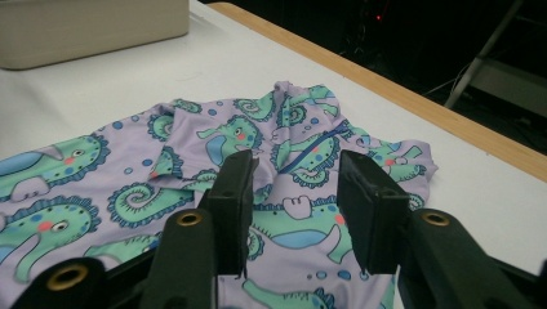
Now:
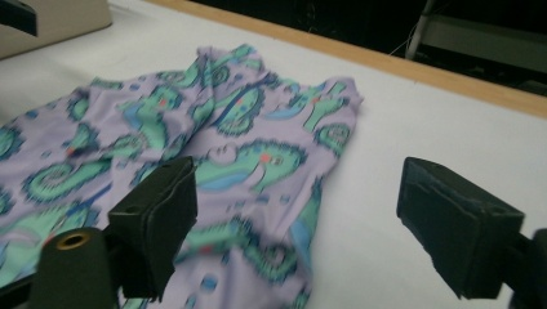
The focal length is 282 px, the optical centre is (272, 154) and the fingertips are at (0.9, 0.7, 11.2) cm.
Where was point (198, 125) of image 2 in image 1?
[278, 171]
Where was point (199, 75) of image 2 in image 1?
[273, 109]
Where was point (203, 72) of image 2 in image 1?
[280, 109]
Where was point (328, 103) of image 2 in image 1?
[404, 169]
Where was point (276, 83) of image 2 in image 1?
[349, 132]
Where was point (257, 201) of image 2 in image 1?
[338, 274]
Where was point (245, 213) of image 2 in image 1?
[328, 287]
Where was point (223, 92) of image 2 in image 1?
[299, 135]
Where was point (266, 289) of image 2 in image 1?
out of view
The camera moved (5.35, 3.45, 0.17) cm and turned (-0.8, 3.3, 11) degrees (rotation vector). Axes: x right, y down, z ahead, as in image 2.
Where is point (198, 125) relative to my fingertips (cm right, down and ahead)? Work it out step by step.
Same point in image 1: (278, 171)
Lens distortion: small
Corrected for the turn = (278, 171) rotated by (0.8, -3.3, -11) degrees = (265, 167)
Parallax in x = 265 − 198 = 67 px
Pixels from centre = 265 − 272 = -7 px
Depth = (focal length × move right − pixels from centre × move ahead) ÷ parallax = (282 × 5.35 − (-7) × 0.17) ÷ 67 = (1508.7 − (-1.19)) ÷ 67 = 1509.89 ÷ 67 = 22.5 cm
Right of the camera = (x − centre x) × depth ÷ focal length = (198 − 272) × 22.5 ÷ 282 = -5.9 cm
Down from the camera = (y − centre y) × depth ÷ focal length = (125 − 154) × 22.5 ÷ 282 = -2.3 cm
Offset = (right, down, depth) − fingertips = (-5.9, -2.3, 22.5) − (0.9, 0.7, 11.2) = (-6.8, -3.0, 11.3) cm
Between the fingers? no
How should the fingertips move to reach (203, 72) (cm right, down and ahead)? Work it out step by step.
Same point in image 1: (280, 109)
Lens distortion: small
Corrected for the turn = (280, 109) rotated by (0.8, -3.3, -11) degrees = (255, 106)
Parallax in x = 255 − 203 = 52 px
Pixels from centre = 255 − 272 = -17 px
Depth = (focal length × move right − pixels from centre × move ahead) ÷ parallax = (282 × 5.35 − (-17) × 0.17) ÷ 52 = (1508.7 − (-2.89)) ÷ 52 = 1511.59 ÷ 52 = 29.1 cm
Right of the camera = (x − centre x) × depth ÷ focal length = (203 − 272) × 29.1 ÷ 282 = -7.1 cm
Down from the camera = (y − centre y) × depth ÷ focal length = (72 − 154) × 29.1 ÷ 282 = -8.5 cm
Offset = (right, down, depth) − fingertips = (-7.1, -8.5, 29.1) − (0.9, 0.7, 11.2) = (-8.0, -9.2, 17.9) cm
Between the fingers? no
